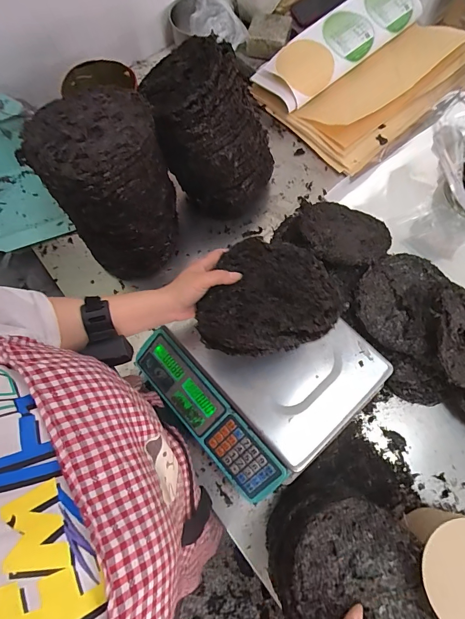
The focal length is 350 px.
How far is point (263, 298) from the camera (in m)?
0.452
